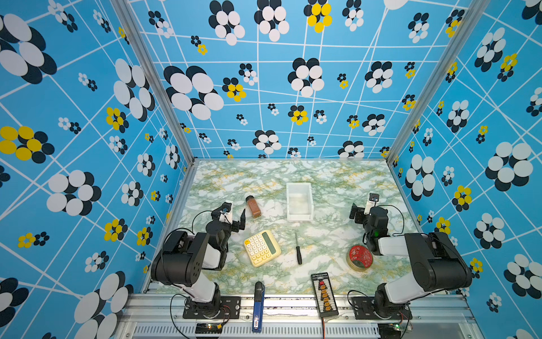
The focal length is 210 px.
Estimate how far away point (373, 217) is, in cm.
74.1
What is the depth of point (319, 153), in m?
1.247
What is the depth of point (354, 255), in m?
0.832
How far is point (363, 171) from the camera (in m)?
1.165
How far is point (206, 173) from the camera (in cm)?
116.5
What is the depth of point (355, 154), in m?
1.247
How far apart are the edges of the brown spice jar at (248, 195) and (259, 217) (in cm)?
12.6
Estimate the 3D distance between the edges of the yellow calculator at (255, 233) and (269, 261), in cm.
13.0
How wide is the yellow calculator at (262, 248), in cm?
13.8
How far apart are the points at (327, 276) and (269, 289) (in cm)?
22.8
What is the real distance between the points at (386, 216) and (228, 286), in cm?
63.9
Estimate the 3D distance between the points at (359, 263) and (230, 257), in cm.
52.4
